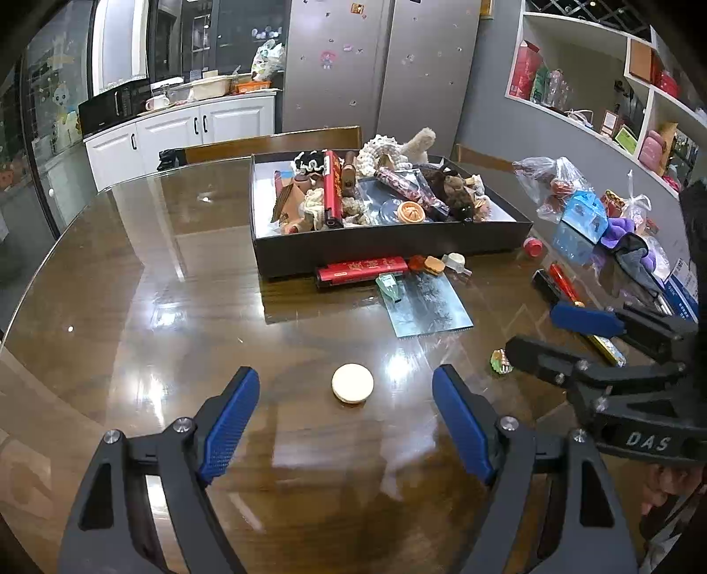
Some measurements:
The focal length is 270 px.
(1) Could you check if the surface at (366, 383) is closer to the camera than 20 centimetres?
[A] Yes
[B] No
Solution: A
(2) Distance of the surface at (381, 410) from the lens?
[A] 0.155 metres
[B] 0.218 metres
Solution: A
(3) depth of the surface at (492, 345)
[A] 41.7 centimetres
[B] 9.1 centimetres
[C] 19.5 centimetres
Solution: C
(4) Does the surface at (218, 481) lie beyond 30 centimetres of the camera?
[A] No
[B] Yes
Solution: A
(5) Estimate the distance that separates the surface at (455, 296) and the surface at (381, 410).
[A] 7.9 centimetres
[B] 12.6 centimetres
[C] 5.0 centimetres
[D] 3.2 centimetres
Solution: B
